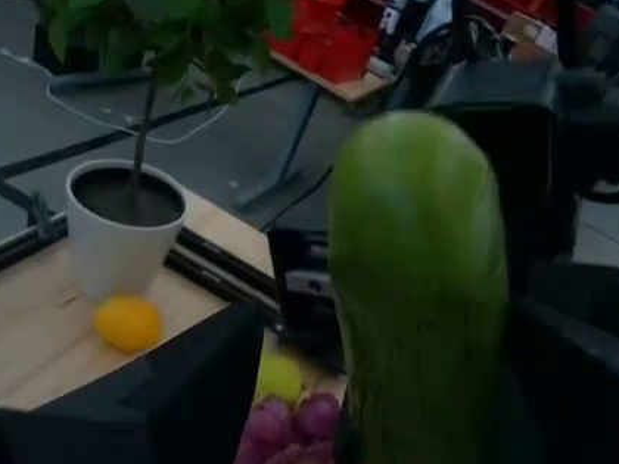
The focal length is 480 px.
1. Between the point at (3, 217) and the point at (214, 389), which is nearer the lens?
The point at (214, 389)
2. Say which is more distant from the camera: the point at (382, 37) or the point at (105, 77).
The point at (105, 77)
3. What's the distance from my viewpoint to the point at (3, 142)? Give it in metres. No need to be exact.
2.1 m
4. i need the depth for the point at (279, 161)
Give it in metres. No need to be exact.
2.5 m
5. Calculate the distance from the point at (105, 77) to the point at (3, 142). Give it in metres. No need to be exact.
0.9 m
